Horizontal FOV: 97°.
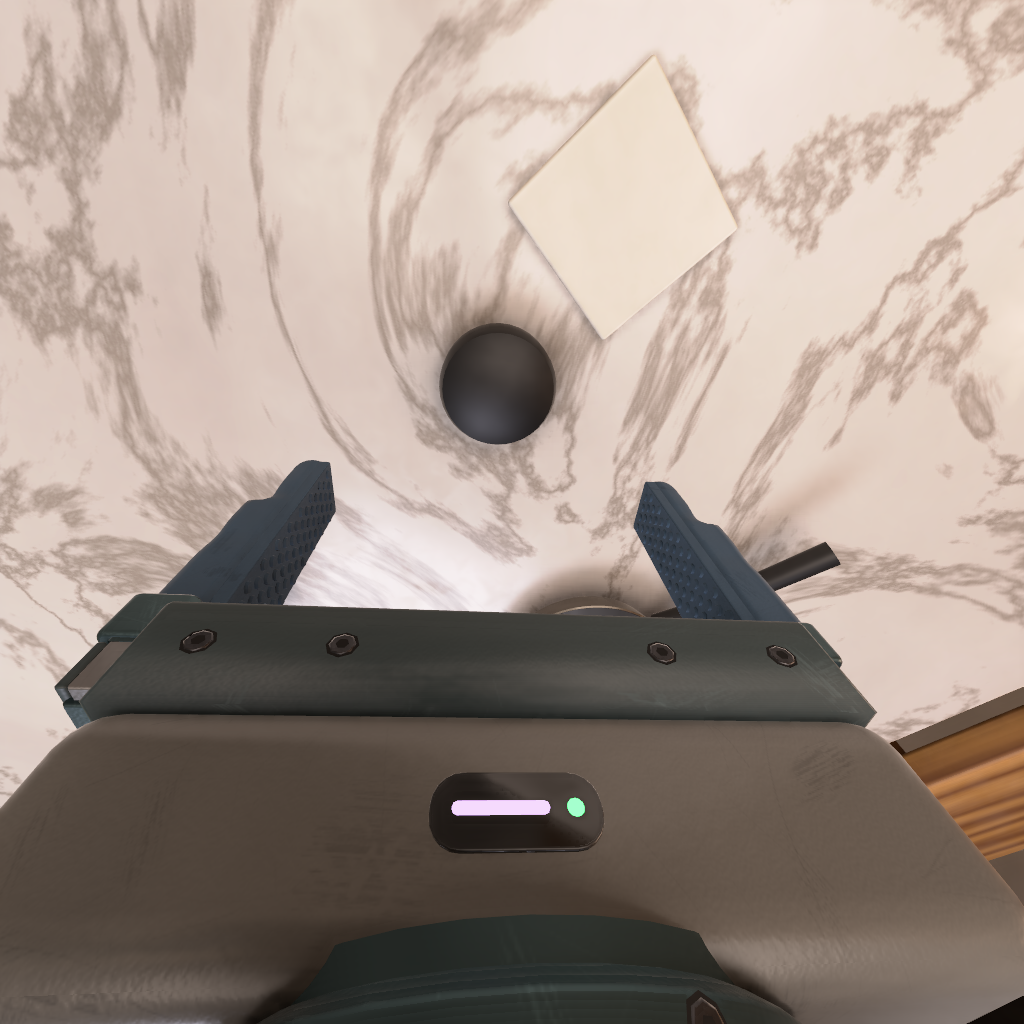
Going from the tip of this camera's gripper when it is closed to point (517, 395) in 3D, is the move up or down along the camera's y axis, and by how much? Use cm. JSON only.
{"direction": "up", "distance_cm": 7.6}

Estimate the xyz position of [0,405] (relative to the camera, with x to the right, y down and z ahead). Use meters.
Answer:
(-0.381, -0.079, 0.334)

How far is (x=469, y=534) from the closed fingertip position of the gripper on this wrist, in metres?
0.251

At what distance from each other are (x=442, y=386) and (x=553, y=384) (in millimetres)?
79

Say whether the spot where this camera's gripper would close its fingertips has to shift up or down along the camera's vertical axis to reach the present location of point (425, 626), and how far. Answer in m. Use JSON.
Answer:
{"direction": "down", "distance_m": 0.025}

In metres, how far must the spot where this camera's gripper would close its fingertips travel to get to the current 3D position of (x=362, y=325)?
0.224

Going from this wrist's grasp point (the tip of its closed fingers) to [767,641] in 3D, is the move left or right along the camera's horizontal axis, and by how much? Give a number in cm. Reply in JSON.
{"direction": "right", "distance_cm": 5.2}

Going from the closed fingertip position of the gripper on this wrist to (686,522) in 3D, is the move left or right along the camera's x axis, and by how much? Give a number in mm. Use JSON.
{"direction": "right", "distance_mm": 61}

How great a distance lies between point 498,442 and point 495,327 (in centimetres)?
8.1

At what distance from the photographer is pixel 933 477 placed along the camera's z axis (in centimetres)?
40.7

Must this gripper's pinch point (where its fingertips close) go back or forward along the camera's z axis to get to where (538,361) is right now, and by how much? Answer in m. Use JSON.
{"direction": "forward", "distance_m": 0.147}

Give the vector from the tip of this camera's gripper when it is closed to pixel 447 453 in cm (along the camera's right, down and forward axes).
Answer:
(-4.6, -4.3, 20.7)

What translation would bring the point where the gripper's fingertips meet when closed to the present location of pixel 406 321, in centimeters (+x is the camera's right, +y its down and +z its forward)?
(-6.7, -13.0, 15.6)

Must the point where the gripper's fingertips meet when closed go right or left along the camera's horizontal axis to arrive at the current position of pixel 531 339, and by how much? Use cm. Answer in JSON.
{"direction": "right", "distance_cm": 2.1}

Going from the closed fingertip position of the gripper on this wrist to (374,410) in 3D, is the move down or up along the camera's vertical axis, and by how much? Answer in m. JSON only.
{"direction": "up", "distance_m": 0.073}

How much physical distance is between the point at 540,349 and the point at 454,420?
0.079 meters

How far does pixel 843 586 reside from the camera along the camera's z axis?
46.7cm

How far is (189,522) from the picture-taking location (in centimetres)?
39.1

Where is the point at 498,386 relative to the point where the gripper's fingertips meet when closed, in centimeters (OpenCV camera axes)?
(-0.2, -8.1, 14.8)

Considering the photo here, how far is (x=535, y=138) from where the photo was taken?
272mm
